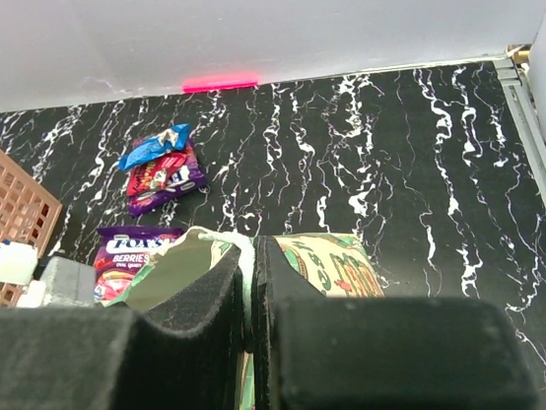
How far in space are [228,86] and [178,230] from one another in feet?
1.122

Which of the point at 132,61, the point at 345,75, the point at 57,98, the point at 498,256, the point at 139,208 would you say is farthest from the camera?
the point at 57,98

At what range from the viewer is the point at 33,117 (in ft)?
2.794

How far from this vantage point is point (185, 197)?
2.043 feet

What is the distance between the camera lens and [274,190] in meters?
0.595

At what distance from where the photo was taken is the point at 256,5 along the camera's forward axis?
651 mm

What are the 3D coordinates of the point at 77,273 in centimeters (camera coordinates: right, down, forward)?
(-10.8, 3.8, 21.4)

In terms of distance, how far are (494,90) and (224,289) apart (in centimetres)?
67.6

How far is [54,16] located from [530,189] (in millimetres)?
840

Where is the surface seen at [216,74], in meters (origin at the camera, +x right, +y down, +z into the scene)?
(-0.113, -0.261, 0.770)

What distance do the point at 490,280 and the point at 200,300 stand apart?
18.17 inches

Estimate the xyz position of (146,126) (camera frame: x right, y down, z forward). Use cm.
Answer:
(-24.5, -15.2, 74.9)

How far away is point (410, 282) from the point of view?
18.52 inches

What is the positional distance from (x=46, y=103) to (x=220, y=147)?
47.9cm

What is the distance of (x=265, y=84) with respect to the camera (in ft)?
2.451

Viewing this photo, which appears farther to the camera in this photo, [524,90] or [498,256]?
[524,90]

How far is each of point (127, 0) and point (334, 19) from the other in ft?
1.188

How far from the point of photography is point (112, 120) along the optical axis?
782 millimetres

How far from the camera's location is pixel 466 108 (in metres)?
0.607

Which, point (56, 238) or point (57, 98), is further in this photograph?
point (57, 98)

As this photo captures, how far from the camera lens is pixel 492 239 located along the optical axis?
18.86 inches

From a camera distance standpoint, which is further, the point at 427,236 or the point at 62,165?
the point at 62,165

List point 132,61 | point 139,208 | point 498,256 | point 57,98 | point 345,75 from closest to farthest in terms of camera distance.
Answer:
point 498,256, point 139,208, point 345,75, point 132,61, point 57,98
